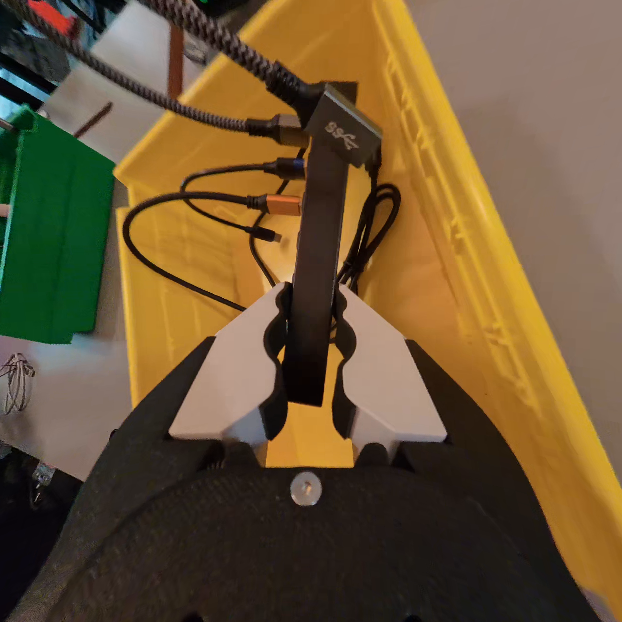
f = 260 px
**Question:** Tell me which of the loose small plug at (269, 234) and the grey block at (346, 131) sits nearer to the lens.
**Answer:** grey block

**Question:** How far is the long black USB hub at (319, 235) from me, looking through this camera in cm?
**Answer:** 12.2

**Question:** Estimate the camera's range to the green bin at (50, 235). Give it in cm.
**Answer:** 34.0

**Question:** 10 cm — is the point at (495, 465) closer than that to the camera? Return a boolean.
**Answer:** True

**Question:** Is the point at (357, 436) in front of the point at (597, 174), as seen from the camera? Return a boolean.
**Answer:** True

**Question:** In this image, which is closer: the point at (54, 371) or the point at (487, 282)?
**Answer:** point at (487, 282)

